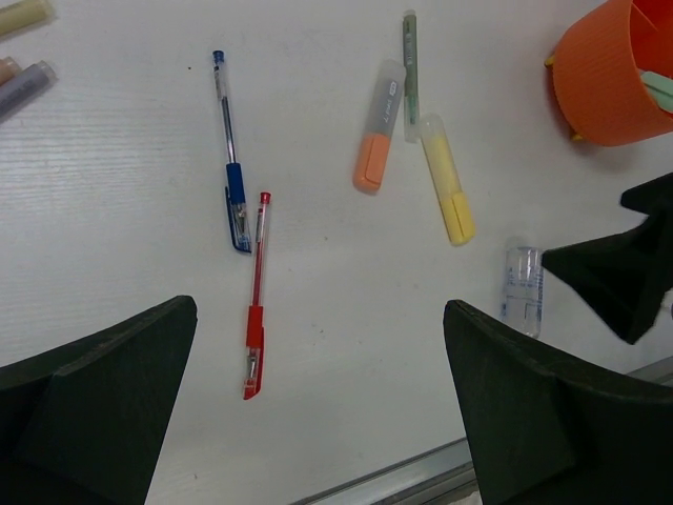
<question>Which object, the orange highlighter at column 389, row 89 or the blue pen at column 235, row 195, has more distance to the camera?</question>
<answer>The orange highlighter is the farther one.</answer>
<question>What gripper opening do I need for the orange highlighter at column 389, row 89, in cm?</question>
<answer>Around 2.3 cm, I'd say.</answer>
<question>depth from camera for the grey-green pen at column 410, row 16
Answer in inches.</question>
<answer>Somewhere near 14.6 in.</answer>
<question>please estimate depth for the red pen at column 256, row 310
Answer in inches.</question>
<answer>Roughly 11.6 in.</answer>
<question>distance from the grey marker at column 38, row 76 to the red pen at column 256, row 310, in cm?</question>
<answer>I'd say 20.0 cm.</answer>
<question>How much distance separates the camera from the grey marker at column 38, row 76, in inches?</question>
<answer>I'd say 9.8 in.</answer>
